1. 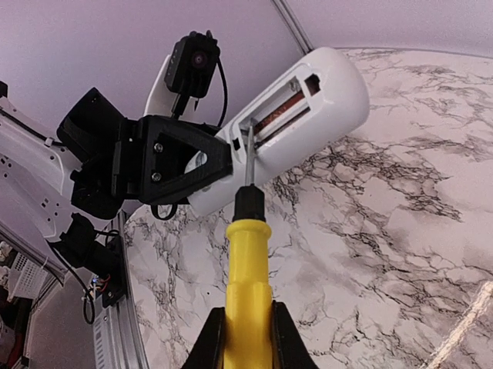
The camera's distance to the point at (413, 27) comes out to 399 millimetres.
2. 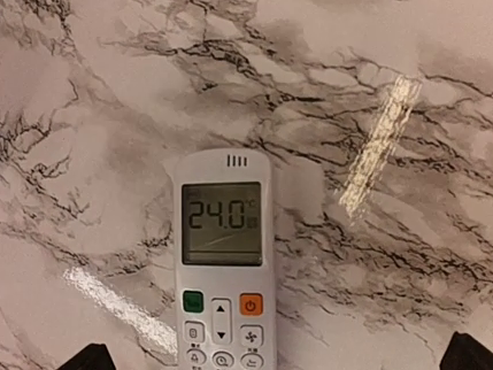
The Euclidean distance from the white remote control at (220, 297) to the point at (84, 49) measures 166 millimetres.
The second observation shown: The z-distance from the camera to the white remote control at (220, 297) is 168 millimetres.
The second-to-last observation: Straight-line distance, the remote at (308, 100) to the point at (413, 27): 515 millimetres.
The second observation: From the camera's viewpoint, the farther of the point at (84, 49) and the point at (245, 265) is the point at (84, 49).
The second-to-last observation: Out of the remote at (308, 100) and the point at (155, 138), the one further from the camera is the point at (155, 138).
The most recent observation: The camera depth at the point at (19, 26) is 237 millimetres.
